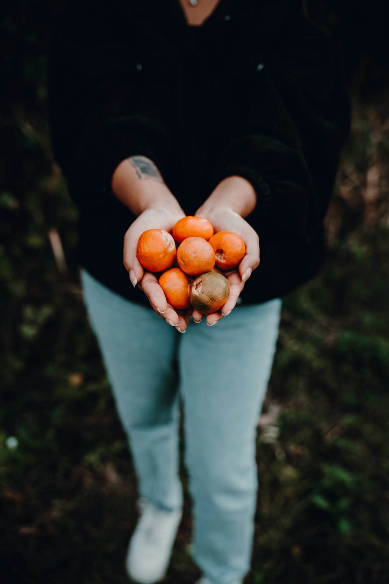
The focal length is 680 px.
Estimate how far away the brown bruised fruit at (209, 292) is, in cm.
82.4
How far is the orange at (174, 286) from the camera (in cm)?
85.5
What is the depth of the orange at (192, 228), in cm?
85.9
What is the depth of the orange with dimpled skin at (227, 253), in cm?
85.2
